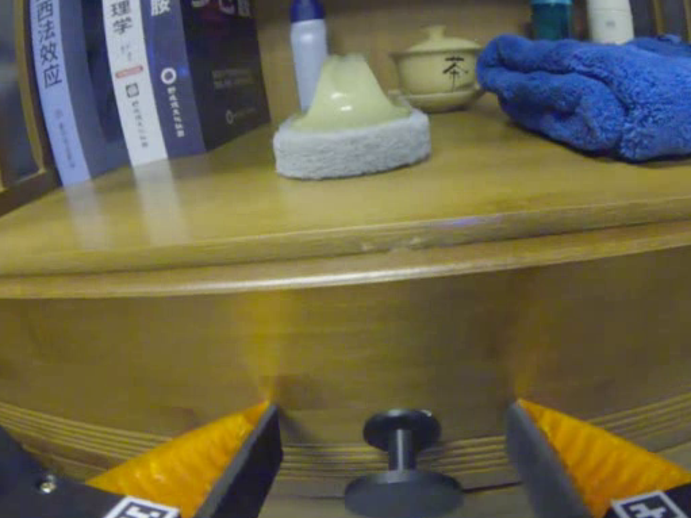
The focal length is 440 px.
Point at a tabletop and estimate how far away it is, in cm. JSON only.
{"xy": [172, 246], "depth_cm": 13.2}
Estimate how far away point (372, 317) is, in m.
0.12
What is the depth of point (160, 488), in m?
0.08
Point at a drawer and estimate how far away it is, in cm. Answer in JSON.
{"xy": [402, 352], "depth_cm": 12.9}
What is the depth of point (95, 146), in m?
0.28
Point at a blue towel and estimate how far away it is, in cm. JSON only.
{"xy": [652, 92], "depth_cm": 14.9}
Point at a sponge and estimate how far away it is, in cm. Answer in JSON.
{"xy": [352, 123], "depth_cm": 18.0}
